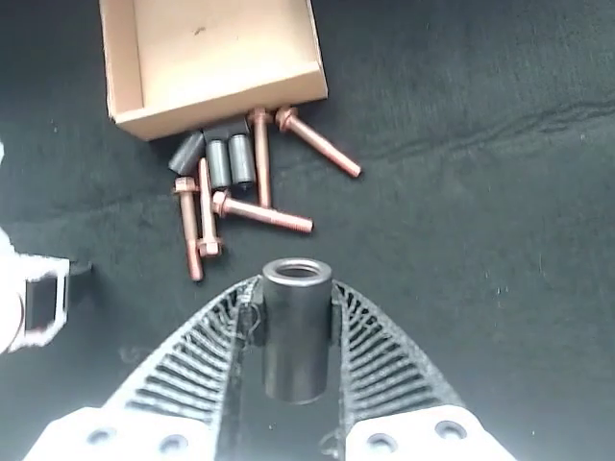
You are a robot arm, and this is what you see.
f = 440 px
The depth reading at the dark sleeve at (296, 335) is 12.1 centimetres.
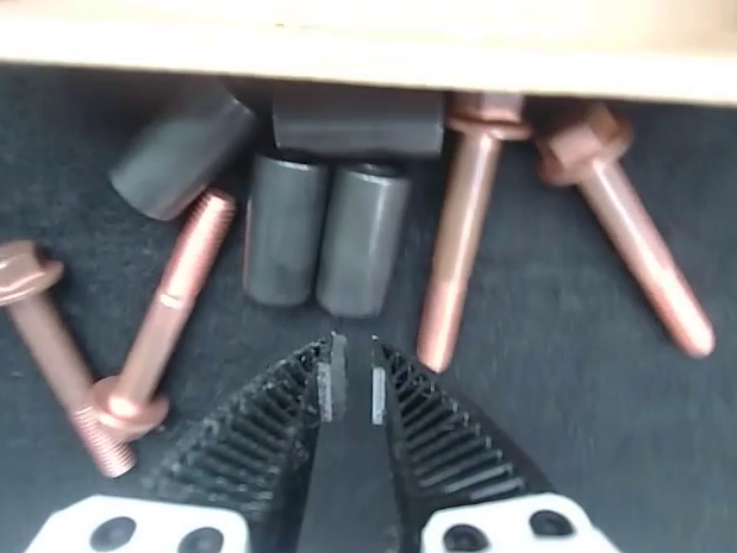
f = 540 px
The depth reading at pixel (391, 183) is 12.7 centimetres.
